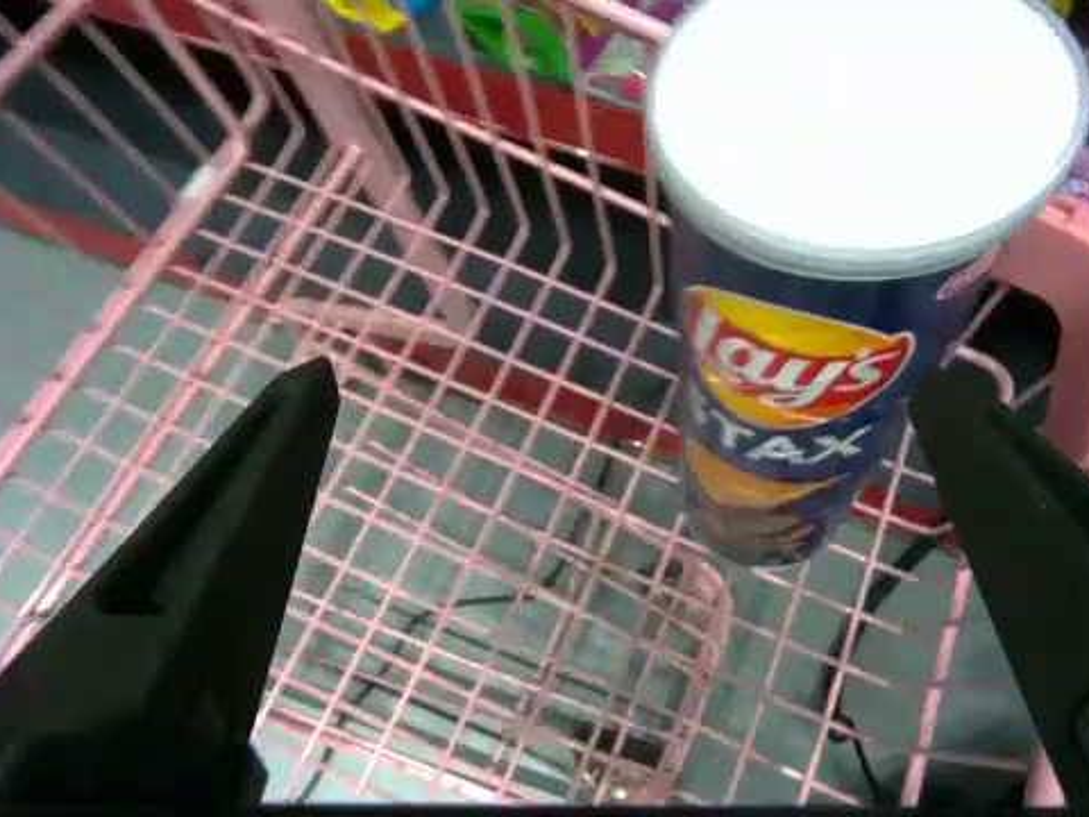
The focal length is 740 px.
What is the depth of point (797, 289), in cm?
12.2
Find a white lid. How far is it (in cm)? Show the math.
Position in the image: (870, 123)
Opposite edges: (649, 139), (1083, 139)
Span in the image = 1083 − 649 = 434 px
Physical span ≈ 6.7 cm
Distance = focal length × physical span / span in the image = 740 × 6.7 / 434 = 11.4 cm
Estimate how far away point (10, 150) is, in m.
1.02
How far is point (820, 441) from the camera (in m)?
0.17
